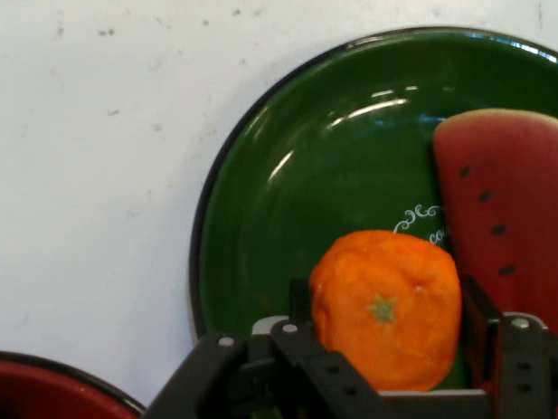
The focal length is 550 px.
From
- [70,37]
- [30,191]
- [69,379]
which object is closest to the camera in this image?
[69,379]

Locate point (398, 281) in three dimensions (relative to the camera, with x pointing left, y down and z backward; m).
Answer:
(-0.035, 0.021, -0.161)

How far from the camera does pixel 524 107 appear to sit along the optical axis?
0.272 m

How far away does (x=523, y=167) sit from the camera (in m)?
0.238

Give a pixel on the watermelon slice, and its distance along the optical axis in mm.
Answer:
[512, 211], 238 mm

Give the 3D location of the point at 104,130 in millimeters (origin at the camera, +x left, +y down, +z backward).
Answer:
(90, -41, -286)

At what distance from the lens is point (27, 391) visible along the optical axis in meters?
0.226

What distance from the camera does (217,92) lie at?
11.42 inches

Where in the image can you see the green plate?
(290, 220)

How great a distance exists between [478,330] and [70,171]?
0.213 metres

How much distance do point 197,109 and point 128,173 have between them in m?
0.048

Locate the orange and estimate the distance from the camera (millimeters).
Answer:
[387, 308], 158 millimeters

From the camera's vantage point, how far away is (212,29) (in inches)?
11.85

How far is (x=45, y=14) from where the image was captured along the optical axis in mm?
307

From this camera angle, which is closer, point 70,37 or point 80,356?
point 80,356

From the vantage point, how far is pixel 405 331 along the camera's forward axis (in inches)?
6.16

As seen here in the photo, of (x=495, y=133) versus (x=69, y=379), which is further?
(x=495, y=133)

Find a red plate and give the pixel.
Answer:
[46,401]

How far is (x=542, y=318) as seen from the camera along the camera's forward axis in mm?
222

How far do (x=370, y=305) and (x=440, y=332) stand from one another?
0.021 metres

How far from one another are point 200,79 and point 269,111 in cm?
5.6
